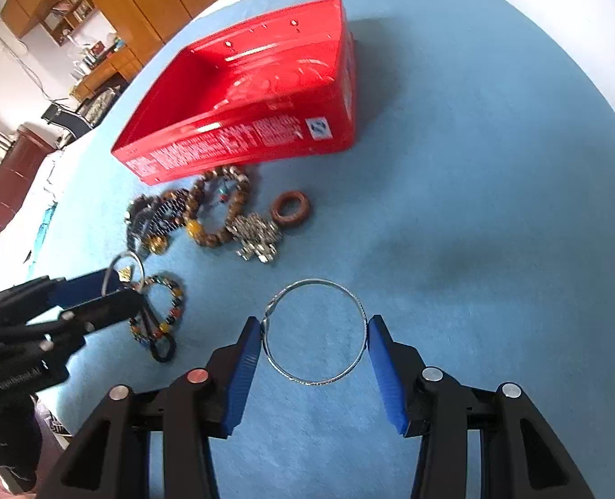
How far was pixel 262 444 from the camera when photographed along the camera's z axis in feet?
0.474

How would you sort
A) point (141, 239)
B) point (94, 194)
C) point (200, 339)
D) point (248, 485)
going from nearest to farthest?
point (248, 485), point (200, 339), point (141, 239), point (94, 194)

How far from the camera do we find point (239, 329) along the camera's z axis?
182 millimetres

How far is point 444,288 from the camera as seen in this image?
0.506 feet

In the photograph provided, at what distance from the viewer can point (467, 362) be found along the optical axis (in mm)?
132

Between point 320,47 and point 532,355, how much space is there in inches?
16.05

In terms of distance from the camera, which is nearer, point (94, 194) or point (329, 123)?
point (329, 123)

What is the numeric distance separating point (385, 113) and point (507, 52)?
0.245 m

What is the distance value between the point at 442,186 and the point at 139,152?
10.90 inches

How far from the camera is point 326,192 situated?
0.678 feet

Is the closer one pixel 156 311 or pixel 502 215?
pixel 502 215

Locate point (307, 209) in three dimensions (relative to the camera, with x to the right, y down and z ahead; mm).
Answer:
(0, -29, 200)

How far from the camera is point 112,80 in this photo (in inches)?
76.90

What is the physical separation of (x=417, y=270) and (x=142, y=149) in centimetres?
26.4

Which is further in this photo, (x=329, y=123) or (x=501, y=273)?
(x=329, y=123)

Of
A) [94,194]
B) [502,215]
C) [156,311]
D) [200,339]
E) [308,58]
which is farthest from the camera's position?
[94,194]

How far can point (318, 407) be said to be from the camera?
14.7cm

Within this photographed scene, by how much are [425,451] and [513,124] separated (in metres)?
0.267

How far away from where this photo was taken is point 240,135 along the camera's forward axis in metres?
0.210

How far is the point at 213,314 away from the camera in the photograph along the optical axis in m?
0.192

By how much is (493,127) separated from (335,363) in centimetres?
23.4

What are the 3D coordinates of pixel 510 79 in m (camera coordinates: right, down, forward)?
(0.228, -0.194, 0.206)

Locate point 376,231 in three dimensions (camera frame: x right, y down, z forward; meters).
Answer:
(0.047, -0.012, 0.183)
